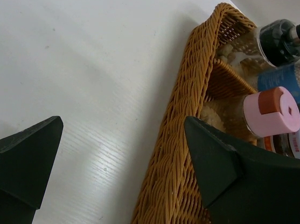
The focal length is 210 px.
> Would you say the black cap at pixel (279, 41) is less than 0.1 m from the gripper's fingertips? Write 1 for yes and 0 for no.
0
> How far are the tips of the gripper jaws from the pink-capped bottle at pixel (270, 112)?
~147 mm
